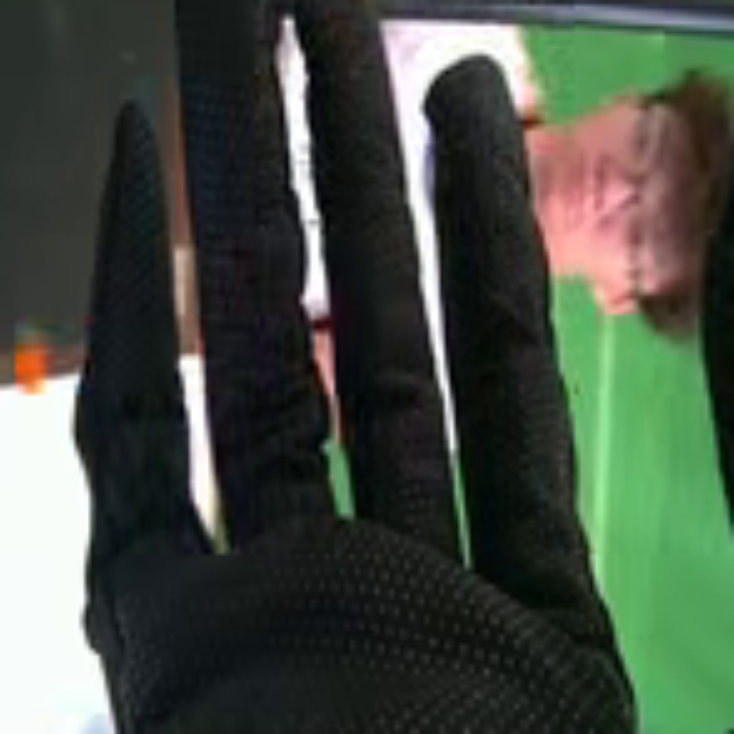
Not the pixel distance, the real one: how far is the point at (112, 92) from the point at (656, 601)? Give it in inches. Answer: 43.5 inches
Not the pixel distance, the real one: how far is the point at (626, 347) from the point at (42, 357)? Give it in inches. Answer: 42.6 inches
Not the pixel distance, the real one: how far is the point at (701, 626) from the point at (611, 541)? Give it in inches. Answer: 6.9 inches
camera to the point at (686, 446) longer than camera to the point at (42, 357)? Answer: yes
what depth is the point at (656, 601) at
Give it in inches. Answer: 42.7 inches
